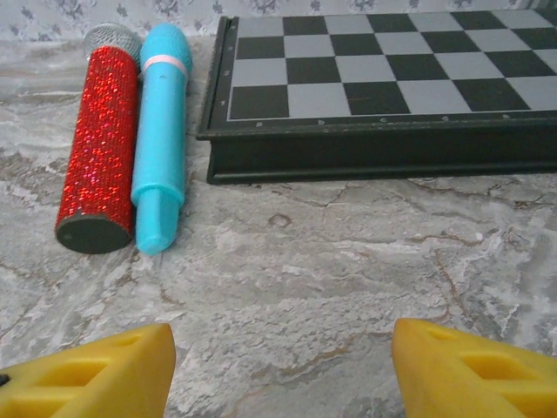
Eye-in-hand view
Pulling the blue tube toward the side edge of the photo it's closest to: left or right?
Answer: Left.
Which side edge, left or right, would the red glitter microphone leave the frame through if it took the shortest horizontal path out?
Answer: Left.
Was the camera aimed too far left to have the red glitter microphone centred?
Answer: No.
